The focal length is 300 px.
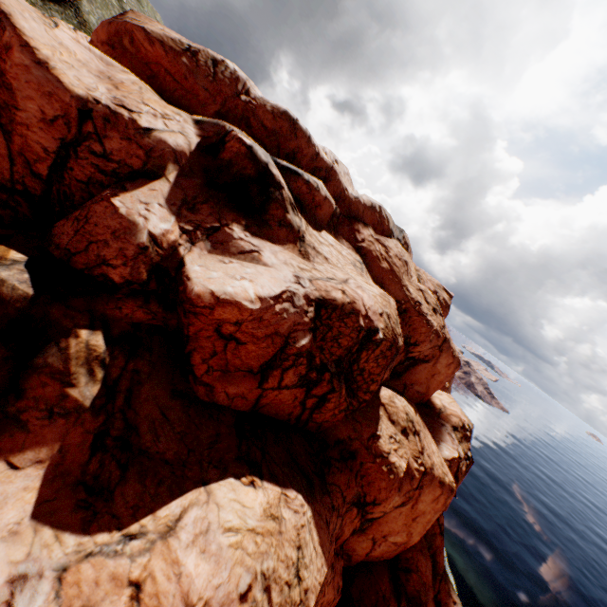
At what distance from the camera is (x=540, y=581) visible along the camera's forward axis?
4703 centimetres

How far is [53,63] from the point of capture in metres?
14.7

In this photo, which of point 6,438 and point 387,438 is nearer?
point 6,438

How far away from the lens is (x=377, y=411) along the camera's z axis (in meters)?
23.5

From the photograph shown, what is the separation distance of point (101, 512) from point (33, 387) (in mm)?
5128

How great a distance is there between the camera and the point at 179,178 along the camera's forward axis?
18031 mm

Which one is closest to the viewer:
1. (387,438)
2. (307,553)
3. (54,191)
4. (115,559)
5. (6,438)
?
(115,559)

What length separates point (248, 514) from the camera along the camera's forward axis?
1186cm

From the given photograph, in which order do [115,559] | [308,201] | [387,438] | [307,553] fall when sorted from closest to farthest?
[115,559] < [307,553] < [387,438] < [308,201]

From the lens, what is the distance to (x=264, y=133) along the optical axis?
25.2 metres

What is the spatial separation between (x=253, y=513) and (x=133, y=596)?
4.39 metres

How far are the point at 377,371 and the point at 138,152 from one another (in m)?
19.4

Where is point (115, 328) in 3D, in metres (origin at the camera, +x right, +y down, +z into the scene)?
(-8.62, 1.15, 13.89)

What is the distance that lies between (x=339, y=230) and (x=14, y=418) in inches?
1008

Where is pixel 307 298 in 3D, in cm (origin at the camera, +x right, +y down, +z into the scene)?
(25, -30, 1753)

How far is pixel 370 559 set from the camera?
26719mm

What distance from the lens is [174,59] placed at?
22.4 metres

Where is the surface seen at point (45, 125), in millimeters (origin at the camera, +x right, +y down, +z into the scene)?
(-12714, -8748, 14930)

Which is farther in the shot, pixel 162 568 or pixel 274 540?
pixel 274 540

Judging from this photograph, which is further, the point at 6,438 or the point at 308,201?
the point at 308,201

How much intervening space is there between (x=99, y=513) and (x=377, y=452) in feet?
54.0

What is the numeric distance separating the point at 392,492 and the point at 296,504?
10803 millimetres

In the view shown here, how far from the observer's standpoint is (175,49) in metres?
22.6
